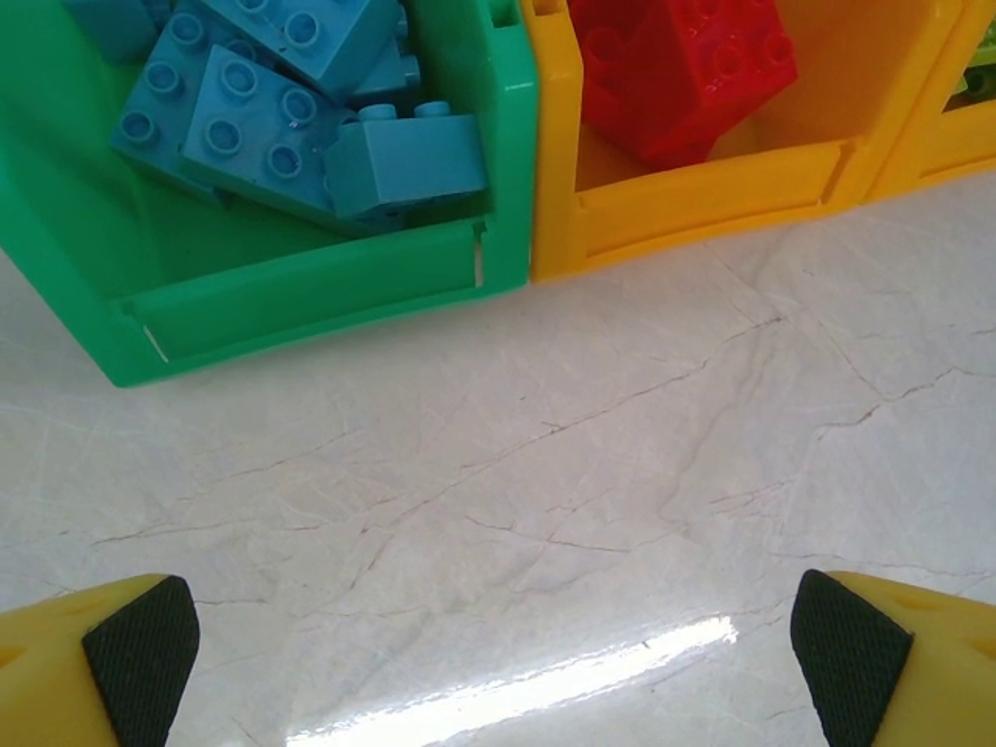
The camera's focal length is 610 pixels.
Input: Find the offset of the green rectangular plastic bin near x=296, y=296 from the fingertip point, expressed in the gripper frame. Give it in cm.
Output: left 5.3 centimeters / up 1.9 centimeters / forward 8.9 centimeters
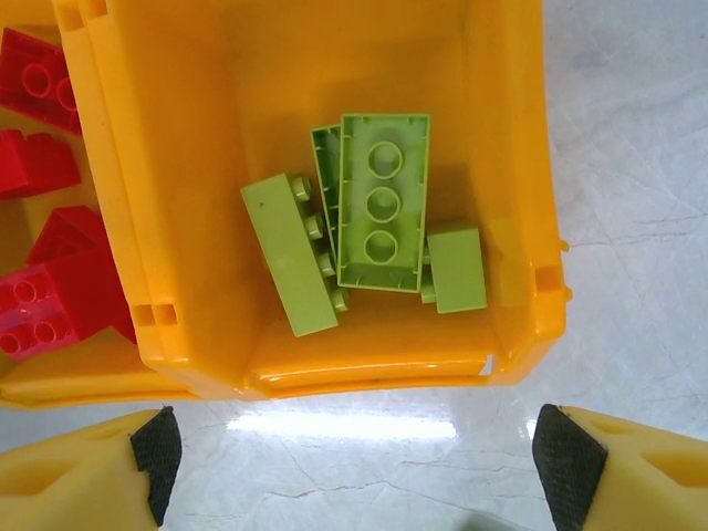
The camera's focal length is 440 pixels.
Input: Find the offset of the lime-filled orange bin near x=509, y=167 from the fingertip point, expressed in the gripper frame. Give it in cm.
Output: right 4.2 centimeters / up 4.5 centimeters / forward 5.0 centimeters
